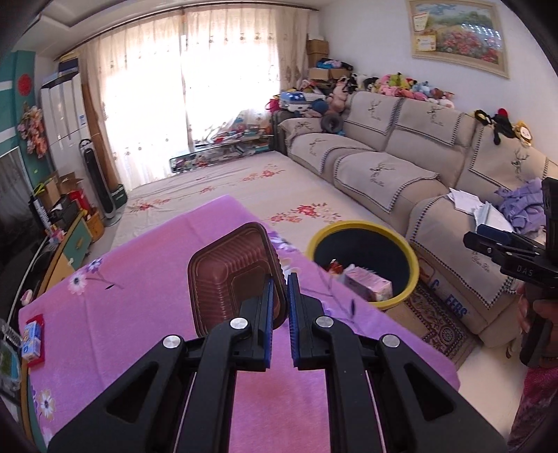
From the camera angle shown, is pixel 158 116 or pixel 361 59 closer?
pixel 361 59

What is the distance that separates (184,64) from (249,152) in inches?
57.04

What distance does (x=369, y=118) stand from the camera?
174.3cm

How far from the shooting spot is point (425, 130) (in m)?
1.248

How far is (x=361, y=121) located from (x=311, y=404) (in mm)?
2246

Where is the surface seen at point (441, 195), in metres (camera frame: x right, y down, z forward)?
(1.029, -0.213, 1.041)

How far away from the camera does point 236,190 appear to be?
68.20 inches

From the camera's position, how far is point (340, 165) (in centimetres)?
147.9

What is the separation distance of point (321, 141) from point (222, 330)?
1894 mm

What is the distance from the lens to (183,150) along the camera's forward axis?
2442mm

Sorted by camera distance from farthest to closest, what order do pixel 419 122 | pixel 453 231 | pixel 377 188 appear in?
pixel 419 122 > pixel 377 188 > pixel 453 231

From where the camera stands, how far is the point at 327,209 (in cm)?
141.3

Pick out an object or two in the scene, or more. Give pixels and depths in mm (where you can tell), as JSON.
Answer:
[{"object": "brown plastic food tray", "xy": [228, 275], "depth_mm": 146}, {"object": "blue carton", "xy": [31, 339]}, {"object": "pink carton", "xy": [368, 286], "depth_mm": 373}, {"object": "pink flowered tablecloth", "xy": [139, 296], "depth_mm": 287}]

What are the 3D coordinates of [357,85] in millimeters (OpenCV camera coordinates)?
(913, -1619, 1891)

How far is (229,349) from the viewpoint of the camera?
2.36 inches

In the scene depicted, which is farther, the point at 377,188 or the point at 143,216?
the point at 143,216

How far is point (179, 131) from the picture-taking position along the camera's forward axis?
230.4 cm

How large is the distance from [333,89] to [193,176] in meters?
1.919
